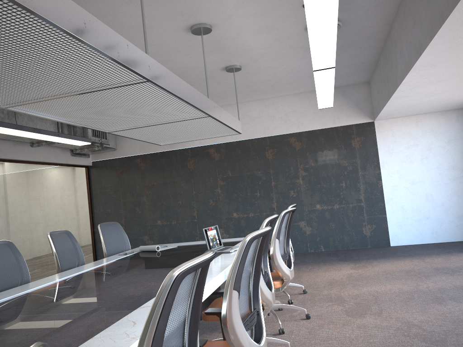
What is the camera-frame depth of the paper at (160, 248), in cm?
537.5
